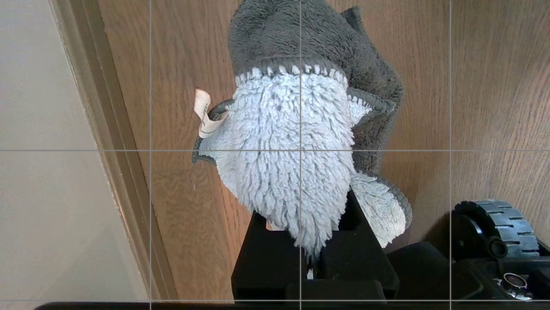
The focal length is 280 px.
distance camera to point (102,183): 0.416 meters.
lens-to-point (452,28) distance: 0.397 meters.
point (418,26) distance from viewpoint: 0.396 meters.
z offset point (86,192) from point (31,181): 0.080 meters.
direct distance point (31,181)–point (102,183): 0.110 meters.
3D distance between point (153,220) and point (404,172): 0.471 meters.
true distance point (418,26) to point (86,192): 0.522 meters.
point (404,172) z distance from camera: 0.498 meters.
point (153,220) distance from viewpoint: 0.529 meters.
